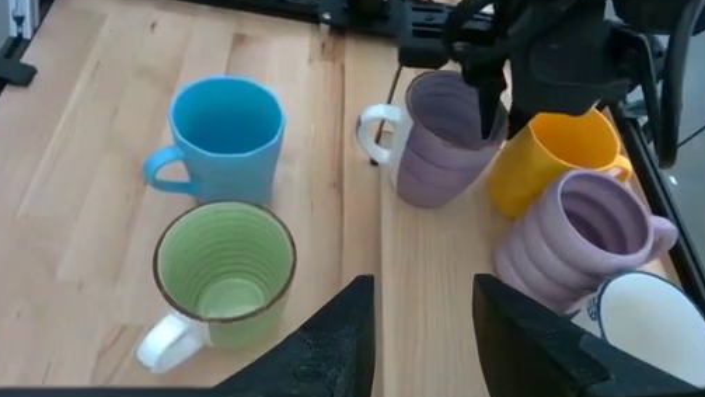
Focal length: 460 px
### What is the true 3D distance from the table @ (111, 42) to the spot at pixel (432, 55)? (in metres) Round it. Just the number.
0.40

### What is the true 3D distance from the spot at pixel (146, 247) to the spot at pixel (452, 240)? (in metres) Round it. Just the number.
0.27

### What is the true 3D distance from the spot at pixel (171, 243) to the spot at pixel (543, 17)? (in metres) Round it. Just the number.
0.27

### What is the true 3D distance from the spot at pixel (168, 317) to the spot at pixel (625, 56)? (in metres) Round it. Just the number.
0.31

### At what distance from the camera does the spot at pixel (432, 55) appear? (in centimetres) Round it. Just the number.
30

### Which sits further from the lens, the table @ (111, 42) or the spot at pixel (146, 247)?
table @ (111, 42)

